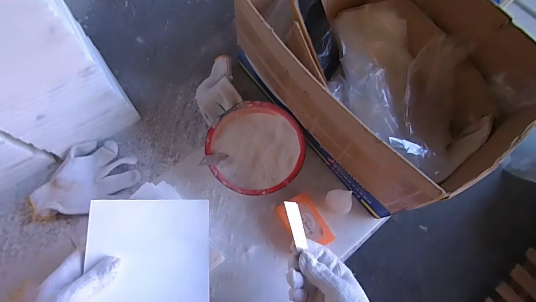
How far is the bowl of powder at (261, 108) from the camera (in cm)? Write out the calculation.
Endpoints: (204, 148), (305, 148)
Real span ≈ 18.3 cm
Span in pixels = 305 − 204 = 101 px
Focal length ≈ 290 px
Distance = focal length × real span / span in pixels = 290 × 18.3 / 101 = 52.5 cm
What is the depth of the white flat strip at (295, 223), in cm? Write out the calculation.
Endpoints: (289, 201), (303, 250)
Real span ≈ 6.4 cm
Span in pixels = √((303 − 289)² + (250 − 201)²) = 51 px
Distance = focal length × real span / span in pixels = 290 × 6.4 / 51 = 36.4 cm
